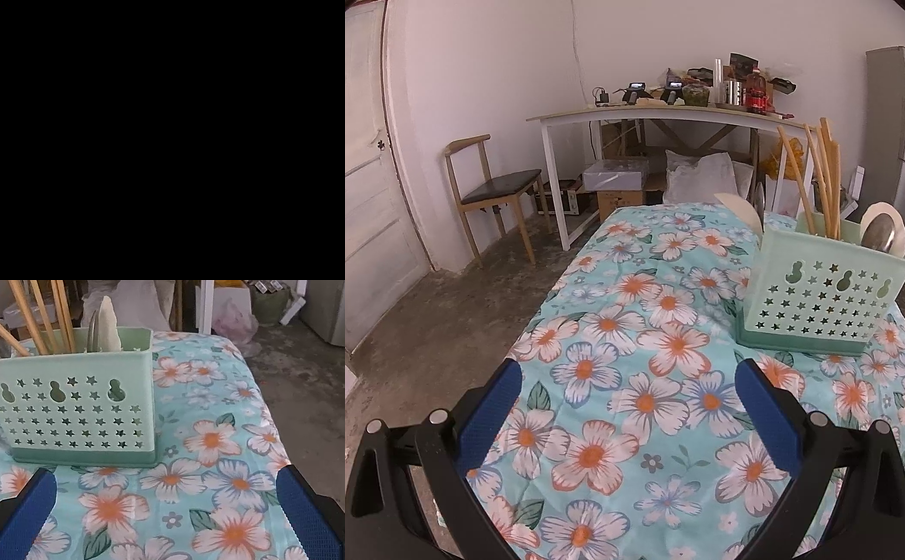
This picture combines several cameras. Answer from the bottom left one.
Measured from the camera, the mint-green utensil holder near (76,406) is 25.3 cm away.
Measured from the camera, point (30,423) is 26.6 cm away.
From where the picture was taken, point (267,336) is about 173.7 cm away.
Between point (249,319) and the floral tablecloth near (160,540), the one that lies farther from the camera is point (249,319).
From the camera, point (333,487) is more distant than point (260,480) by 55.8 cm.
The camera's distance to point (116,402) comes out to 25.0 cm.
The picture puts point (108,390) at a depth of 24.0 cm.
